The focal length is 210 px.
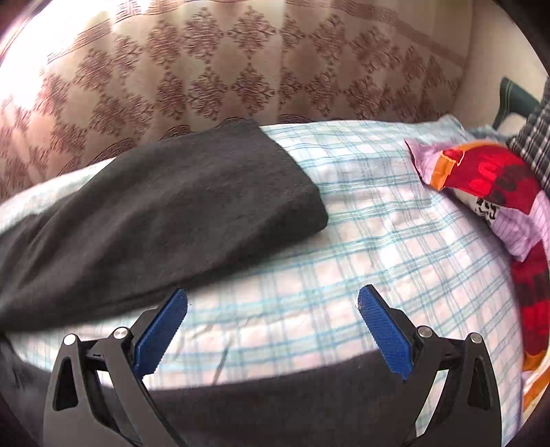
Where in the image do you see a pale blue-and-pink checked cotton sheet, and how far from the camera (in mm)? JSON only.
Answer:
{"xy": [378, 213], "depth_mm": 197}

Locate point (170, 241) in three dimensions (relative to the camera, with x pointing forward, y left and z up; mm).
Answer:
(158, 84, -12)

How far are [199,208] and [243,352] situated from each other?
118 millimetres

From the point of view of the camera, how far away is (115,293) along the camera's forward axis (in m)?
0.132

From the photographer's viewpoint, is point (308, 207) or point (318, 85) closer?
point (308, 207)

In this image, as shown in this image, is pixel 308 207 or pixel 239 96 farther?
pixel 239 96

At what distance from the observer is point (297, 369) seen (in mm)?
120

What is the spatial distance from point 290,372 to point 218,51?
0.566 metres

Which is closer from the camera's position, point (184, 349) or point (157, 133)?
point (184, 349)

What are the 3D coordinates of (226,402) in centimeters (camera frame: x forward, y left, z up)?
(9.7, 3.0, -11.1)

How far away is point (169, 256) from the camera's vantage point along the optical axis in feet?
0.500

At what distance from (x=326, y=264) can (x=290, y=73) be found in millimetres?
496

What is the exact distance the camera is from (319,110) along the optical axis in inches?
20.88

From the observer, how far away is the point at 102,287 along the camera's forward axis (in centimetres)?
12.9

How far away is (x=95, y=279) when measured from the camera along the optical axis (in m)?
0.128

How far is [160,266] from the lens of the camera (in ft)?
0.486

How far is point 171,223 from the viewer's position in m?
0.163

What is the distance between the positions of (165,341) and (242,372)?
0.072 meters
